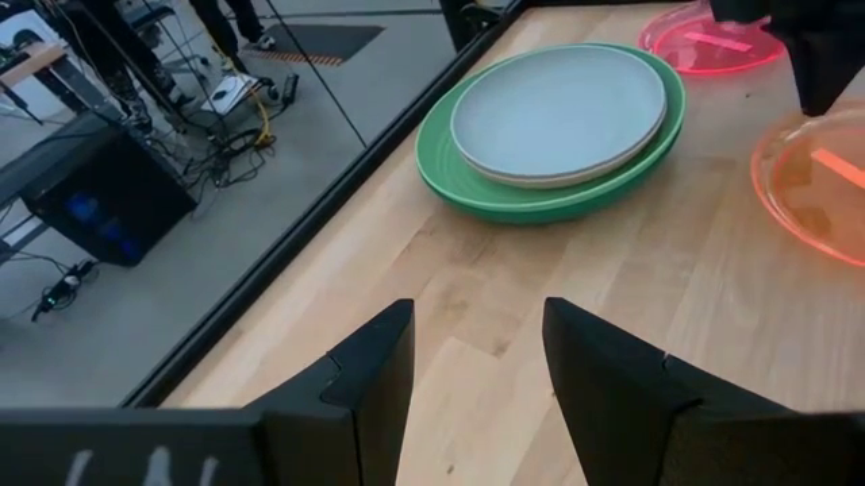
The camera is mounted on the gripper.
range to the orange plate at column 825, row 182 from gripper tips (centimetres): 38.1
